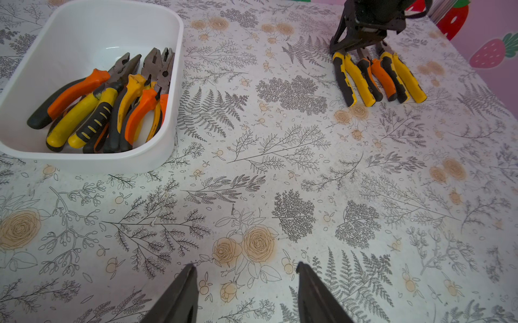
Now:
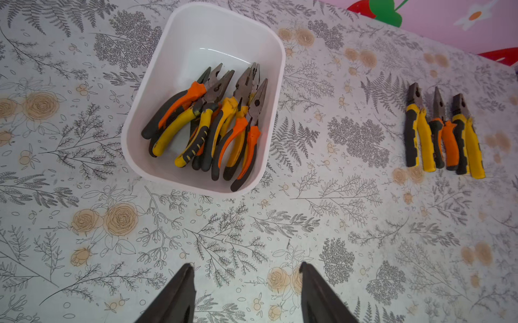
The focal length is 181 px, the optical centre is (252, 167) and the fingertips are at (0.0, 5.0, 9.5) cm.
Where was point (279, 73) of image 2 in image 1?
[177, 37]
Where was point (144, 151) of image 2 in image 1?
[40, 145]
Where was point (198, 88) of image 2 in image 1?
[100, 74]
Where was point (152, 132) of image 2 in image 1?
[41, 119]
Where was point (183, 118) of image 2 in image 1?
[84, 105]
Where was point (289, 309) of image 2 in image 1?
[247, 283]
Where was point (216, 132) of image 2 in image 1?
[121, 107]
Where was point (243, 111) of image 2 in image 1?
[153, 85]
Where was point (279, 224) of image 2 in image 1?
[219, 190]
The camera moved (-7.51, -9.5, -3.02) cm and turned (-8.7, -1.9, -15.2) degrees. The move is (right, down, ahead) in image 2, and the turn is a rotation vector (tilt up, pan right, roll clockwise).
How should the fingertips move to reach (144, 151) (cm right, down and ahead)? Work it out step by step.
Same point in image 1: (40, 145)
Lens distortion: small
With the camera's turn undone = (40, 145) rotated by (8.7, 1.9, 15.2) degrees = (60, 62)
Shift in y = 62 - 151 = -89 px
Pixels from centre = 62 - 167 = -105 px
Depth = (focal length * move down - pixels from centre * move ahead) / shift = (181 * (-9.5) - (-105) * (-3.02)) / (-89) = (-1719.5 - 317.1) / (-89) = -2036.6 / (-89) = 22.9 cm
Right of the camera = (x - centre x) * depth / focal length = (144 - 252) * 22.9 / 181 = -13.7 cm
Down from the camera = (y - centre y) * depth / focal length = (151 - 167) * 22.9 / 181 = -2.0 cm
From the fingertips = (right, down, depth) - fingertips = (-13.7, -2.0, 22.9) - (0.0, 5.0, 9.5) = (-13.7, -7.0, 13.4) cm
Between the fingers? no
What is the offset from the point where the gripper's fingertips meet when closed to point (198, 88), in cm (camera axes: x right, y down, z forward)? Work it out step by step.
Same point in image 1: (100, 74)
Lens distortion: small
With the camera's turn undone = (100, 74) rotated by (8.7, 1.9, 15.2) degrees = (129, -2)
Shift in y = -2 - 88 = -90 px
Pixels from centre = -2 - 167 = -169 px
Depth = (focal length * move down - pixels from centre * move ahead) / shift = (181 * (-9.5) - (-169) * (-3.02)) / (-90) = (-1719.5 - 510.38) / (-90) = -2229.88 / (-90) = 24.8 cm
Right of the camera ~ -7.4 cm
Down from the camera ~ -10.2 cm
From the fingertips = (right, down, depth) - fingertips = (-7.4, -10.2, 24.8) - (0.0, 5.0, 9.5) = (-7.4, -15.2, 15.3) cm
Between the fingers? no
